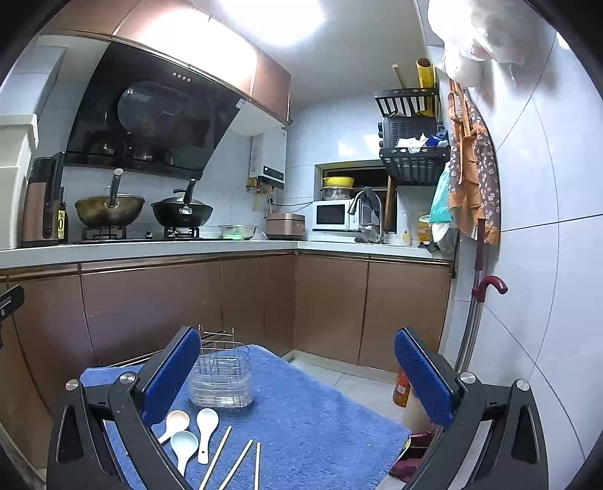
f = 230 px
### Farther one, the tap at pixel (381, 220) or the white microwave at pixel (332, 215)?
white microwave

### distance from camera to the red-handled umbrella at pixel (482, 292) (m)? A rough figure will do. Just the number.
0.4

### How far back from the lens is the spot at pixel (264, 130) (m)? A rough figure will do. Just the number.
1.6

